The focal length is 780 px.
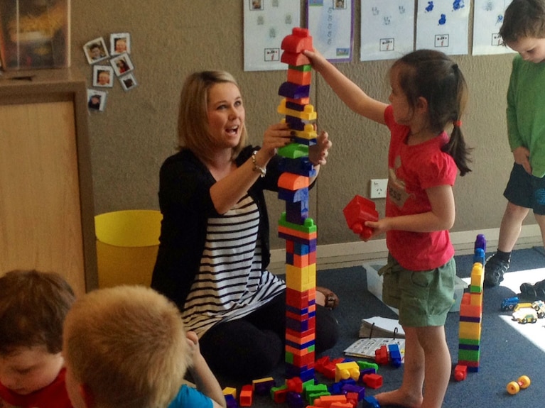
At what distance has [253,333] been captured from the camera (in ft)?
7.73

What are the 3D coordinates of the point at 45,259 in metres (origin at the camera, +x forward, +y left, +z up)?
(2.22, 0.64, -0.16)

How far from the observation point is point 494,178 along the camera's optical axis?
3360 mm

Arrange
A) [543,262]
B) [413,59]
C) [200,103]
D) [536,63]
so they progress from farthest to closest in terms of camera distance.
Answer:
[543,262] > [536,63] > [200,103] > [413,59]

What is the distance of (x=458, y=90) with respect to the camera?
1.88 meters

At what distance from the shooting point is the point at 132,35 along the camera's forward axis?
2.77 metres

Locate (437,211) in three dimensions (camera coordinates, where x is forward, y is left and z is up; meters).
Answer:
(1.87, -0.40, -0.02)

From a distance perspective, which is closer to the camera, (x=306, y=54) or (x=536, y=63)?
(x=306, y=54)

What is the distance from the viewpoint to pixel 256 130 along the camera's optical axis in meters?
2.99

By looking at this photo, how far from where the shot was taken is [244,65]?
2.90m

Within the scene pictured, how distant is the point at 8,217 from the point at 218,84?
69cm

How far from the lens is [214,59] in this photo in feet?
9.43

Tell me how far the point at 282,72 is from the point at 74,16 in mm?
781

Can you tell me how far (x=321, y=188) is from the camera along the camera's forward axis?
313 cm

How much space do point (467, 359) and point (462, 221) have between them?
3.60 ft

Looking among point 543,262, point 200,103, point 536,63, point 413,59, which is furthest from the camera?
point 543,262

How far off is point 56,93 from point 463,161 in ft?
3.57

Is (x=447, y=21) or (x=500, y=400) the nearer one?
(x=500, y=400)

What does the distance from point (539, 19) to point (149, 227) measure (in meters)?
1.55

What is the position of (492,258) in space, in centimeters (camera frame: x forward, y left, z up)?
(304, -86, -21)

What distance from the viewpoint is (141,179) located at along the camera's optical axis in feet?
9.58

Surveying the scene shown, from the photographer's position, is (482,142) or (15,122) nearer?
(15,122)

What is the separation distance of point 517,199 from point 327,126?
0.78 m
